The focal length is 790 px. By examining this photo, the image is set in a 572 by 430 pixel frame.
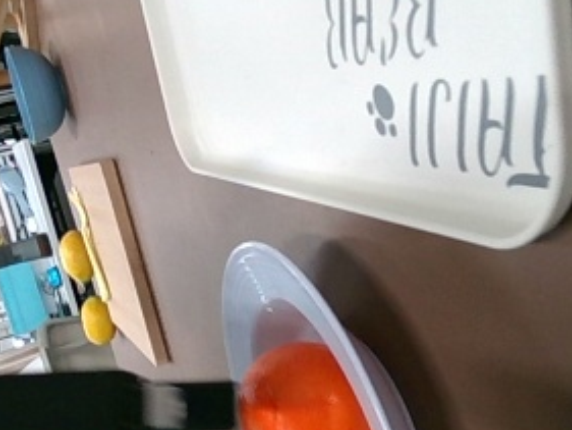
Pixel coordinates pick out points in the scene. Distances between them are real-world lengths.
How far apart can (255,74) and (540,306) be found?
0.212 metres

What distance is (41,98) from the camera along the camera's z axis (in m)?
1.068

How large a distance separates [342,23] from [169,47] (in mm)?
233

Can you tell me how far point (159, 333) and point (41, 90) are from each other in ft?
1.276

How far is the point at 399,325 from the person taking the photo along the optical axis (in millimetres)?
330

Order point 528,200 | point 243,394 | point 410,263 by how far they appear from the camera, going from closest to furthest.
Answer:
1. point 528,200
2. point 410,263
3. point 243,394

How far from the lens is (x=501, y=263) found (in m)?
0.252

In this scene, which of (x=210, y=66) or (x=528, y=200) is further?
(x=210, y=66)

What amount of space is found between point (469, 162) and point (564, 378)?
7.3 cm

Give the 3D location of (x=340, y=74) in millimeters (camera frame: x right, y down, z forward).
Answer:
(22, -55, 318)

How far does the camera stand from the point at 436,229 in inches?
10.09

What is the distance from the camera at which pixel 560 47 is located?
0.195m

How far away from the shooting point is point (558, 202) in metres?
0.204

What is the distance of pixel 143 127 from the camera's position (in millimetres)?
691

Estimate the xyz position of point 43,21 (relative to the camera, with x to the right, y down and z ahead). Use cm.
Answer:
(-32.8, -25.9, 110.1)

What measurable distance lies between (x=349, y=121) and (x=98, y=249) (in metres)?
0.831

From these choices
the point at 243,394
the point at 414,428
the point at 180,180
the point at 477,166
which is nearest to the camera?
the point at 477,166

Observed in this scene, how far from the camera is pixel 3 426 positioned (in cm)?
30.3

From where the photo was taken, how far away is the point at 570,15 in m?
0.195

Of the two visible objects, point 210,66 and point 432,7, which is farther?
point 210,66

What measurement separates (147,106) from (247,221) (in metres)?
0.211

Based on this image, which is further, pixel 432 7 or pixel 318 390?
pixel 318 390

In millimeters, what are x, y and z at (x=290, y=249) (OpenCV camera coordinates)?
(2, 19, 431)
